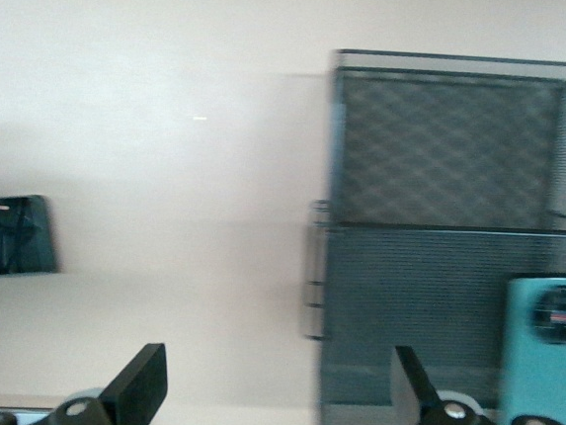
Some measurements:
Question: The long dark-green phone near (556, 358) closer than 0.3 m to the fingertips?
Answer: Yes

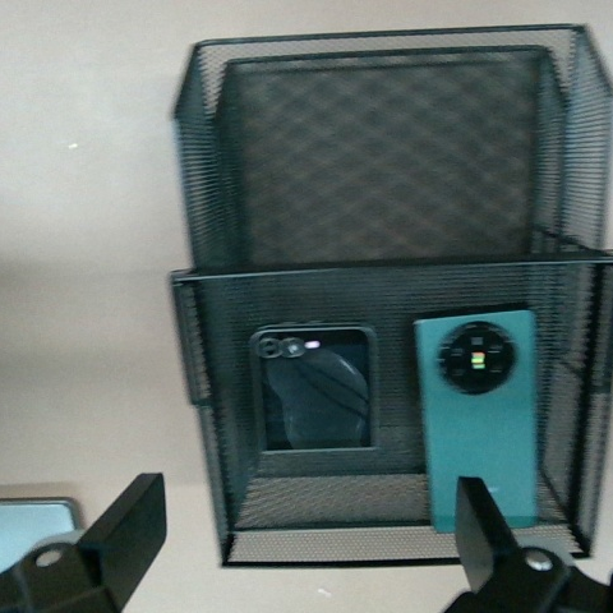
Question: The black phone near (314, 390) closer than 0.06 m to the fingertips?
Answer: No

